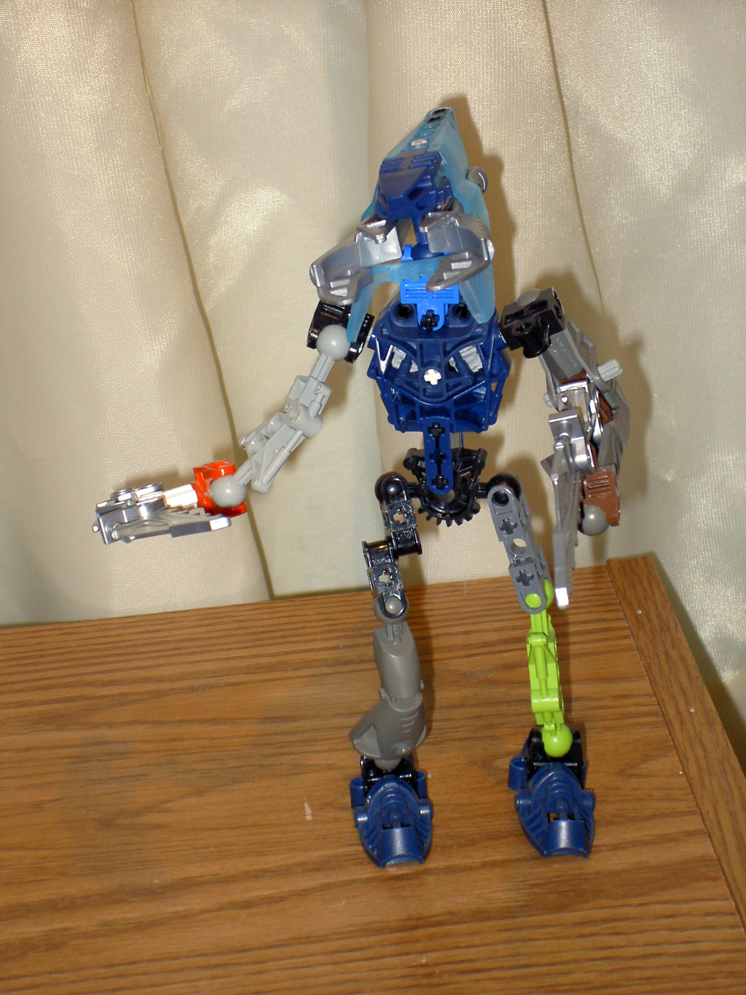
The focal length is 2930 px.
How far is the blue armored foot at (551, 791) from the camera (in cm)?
86.8
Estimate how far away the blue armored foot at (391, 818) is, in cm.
86.8
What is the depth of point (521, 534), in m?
0.830
